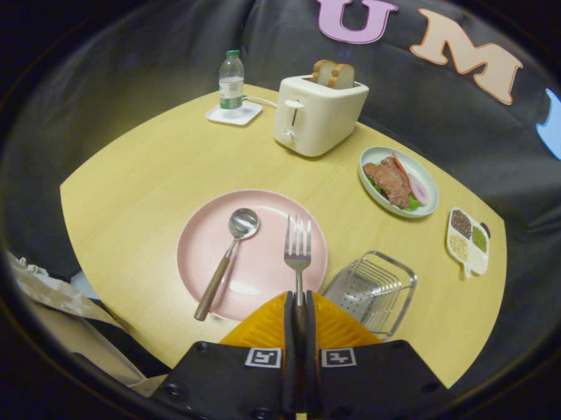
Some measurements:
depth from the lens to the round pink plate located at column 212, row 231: 30 cm
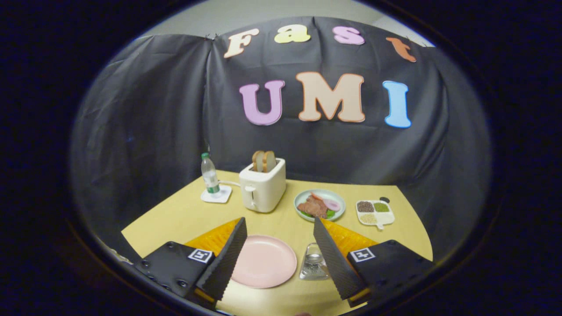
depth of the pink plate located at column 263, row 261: 30 cm
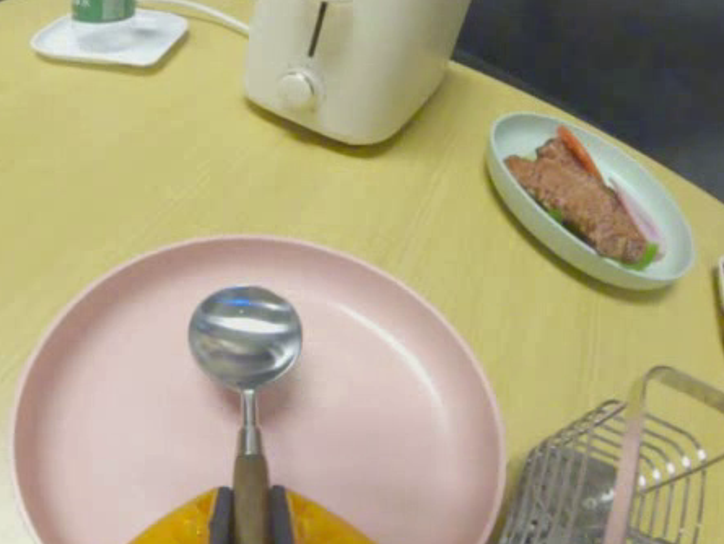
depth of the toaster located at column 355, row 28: 32 cm
